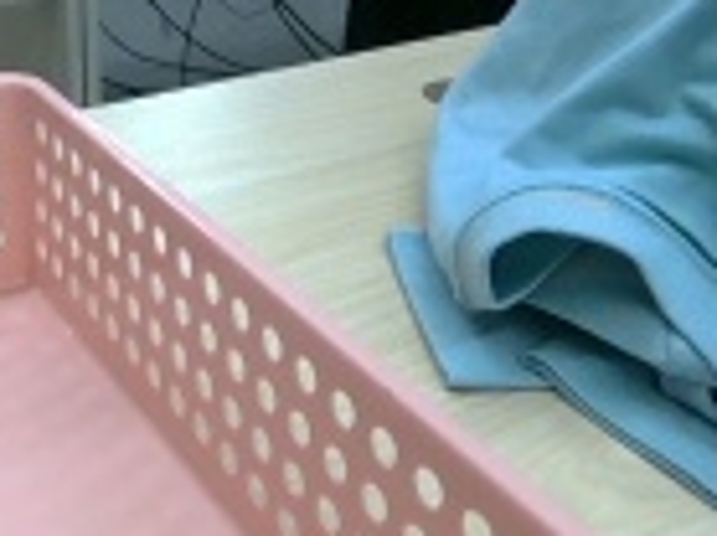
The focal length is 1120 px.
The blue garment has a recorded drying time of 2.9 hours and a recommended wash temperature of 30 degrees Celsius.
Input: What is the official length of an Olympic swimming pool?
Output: 50 metres
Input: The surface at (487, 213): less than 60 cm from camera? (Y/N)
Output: Y
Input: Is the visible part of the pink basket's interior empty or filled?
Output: Empty
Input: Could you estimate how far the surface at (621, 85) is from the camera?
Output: 41.3 cm
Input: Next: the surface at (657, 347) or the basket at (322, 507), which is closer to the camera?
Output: the basket at (322, 507)
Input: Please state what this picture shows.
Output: The picture shows part of a pink perforated plastic basket beside a blue garment on a light wood-grain table.
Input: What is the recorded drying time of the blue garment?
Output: The recorded drying time of the blue garment is 2.9 hours.
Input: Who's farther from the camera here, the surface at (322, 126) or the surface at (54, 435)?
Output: the surface at (322, 126)
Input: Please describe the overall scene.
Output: A pink plastic basket with rows of round holes occupies the left and lower part of the view, resting on a pale wood-grain tabletop. A light blue piece of clothing lies loosely bunched on the right. Dark cables are visible in the background beyond the edge of the table.
